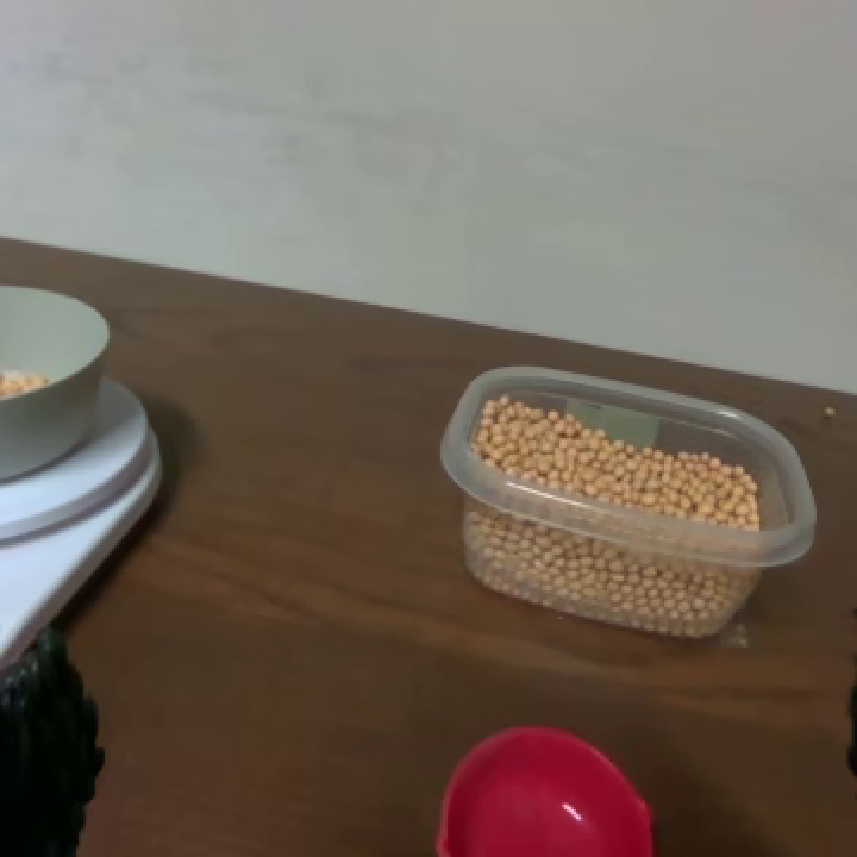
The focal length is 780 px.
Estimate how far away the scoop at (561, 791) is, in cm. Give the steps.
Physical span ≈ 5.8 cm
Endpoints: (446, 791), (634, 791)
Span in the image = 634 - 446 = 188 px
Depth = focal length * physical span / span in the image = 780 * 5.8 / 188 = 24.1 cm
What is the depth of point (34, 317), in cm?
37.5
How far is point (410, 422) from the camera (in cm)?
48.0
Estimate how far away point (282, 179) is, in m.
0.60
